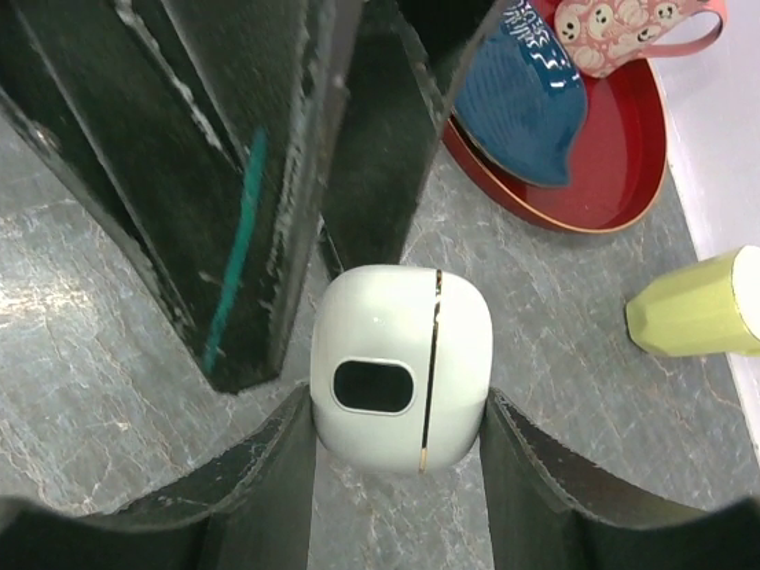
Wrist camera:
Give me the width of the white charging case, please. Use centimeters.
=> 4.3 centimetres
